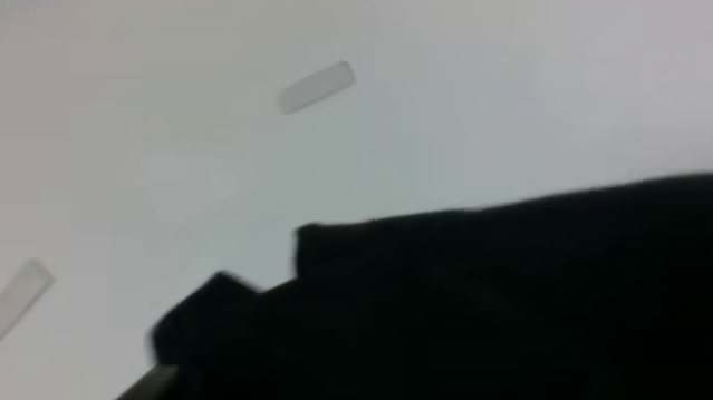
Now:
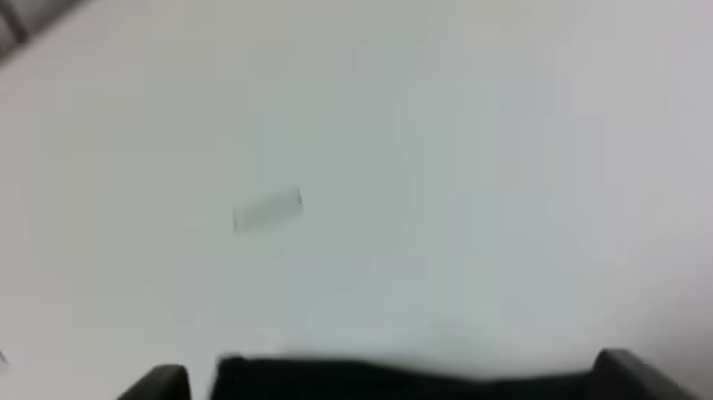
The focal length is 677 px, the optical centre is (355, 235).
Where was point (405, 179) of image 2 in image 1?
[457, 36]
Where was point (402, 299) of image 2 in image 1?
[474, 168]
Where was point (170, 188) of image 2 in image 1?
[192, 81]
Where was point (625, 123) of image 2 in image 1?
out of view
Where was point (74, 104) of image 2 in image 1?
[69, 5]
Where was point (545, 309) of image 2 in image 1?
[640, 157]
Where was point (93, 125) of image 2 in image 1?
[94, 24]
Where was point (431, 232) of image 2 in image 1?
[496, 90]
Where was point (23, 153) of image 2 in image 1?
[23, 65]
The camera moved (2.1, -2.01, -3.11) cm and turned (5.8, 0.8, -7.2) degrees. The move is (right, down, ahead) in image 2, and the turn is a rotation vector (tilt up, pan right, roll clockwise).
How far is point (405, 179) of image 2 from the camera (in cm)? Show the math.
Match in image 1: (457, 36)
Lens distortion: small
With the camera's turn undone = (457, 36) rotated by (-5.8, -0.8, 7.2) degrees = (464, 122)
Shift in x = 464 - 405 = 59 px
Pixels from centre = 464 - 355 = 109 px
Depth = (focal length · move right - pixels from centre · move ahead) / shift = (677 · 2.1 - 109 · (-3.11)) / 59 = (1421.7 - (-338.99)) / 59 = 1760.69 / 59 = 29.8 cm
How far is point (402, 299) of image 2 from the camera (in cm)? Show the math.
Match in image 1: (474, 168)
Lens distortion: small
With the camera's turn undone = (474, 168) rotated by (-5.8, -0.8, 7.2) degrees = (467, 251)
Shift in x = 467 - 402 = 65 px
Pixels from centre = 467 - 355 = 112 px
Depth = (focal length · move right - pixels from centre · move ahead) / shift = (677 · 2.1 - 112 · (-3.11)) / 65 = (1421.7 - (-348.32)) / 65 = 1770.02 / 65 = 27.2 cm
